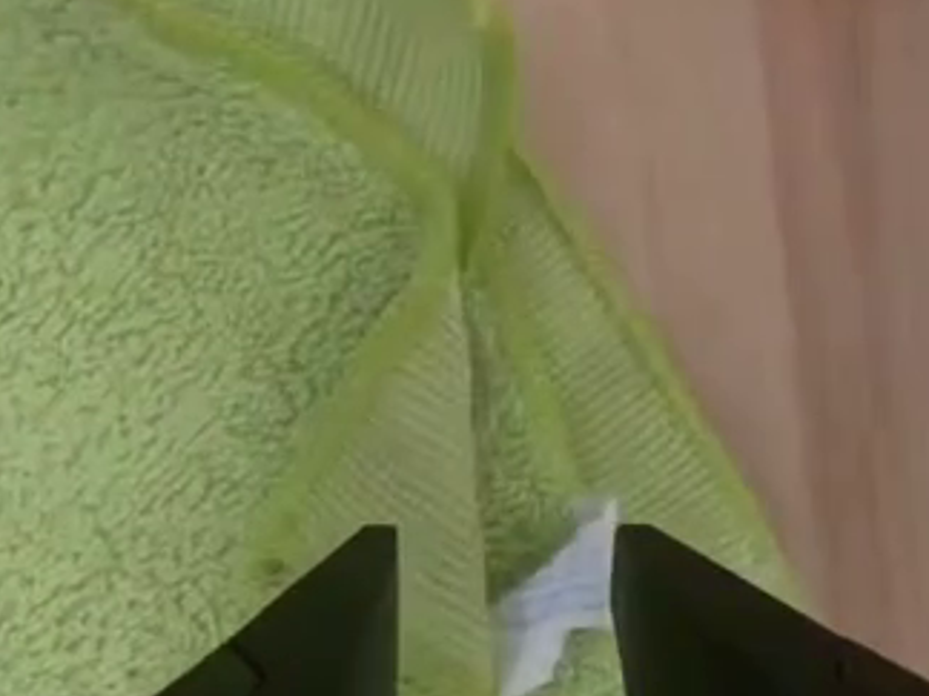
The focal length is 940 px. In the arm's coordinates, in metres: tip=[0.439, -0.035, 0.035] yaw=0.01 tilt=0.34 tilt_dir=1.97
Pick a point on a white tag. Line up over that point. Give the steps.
White tag: pixel (557, 605)
Going straight down, the gripper lands at: (532, 515)
Gap right in the picture ≈ 0.004 m
Gap up in the picture ≈ -0.014 m
Picture right, in the arm's axes = (cos(yaw), sin(yaw)) = (cos(0.01), sin(0.01)) = (1.000, 0.010)
Picture up, in the arm's axes = (-sin(yaw), cos(yaw)) = (-0.010, 1.000)
Move = gap right · picture right + gap up · picture up = 0.004 · (1.000, 0.010) + (-0.014) · (-0.010, 1.000) = (0.004, -0.014) m
New position = tip + move = (0.439, -0.035) + (0.004, -0.014) = (0.443, -0.049) m
Distance to move = √(0.004² + (-0.014)²) = 0.015 m
Lined up already (within 0.02 m)? 0.015 < 0.02, so yes
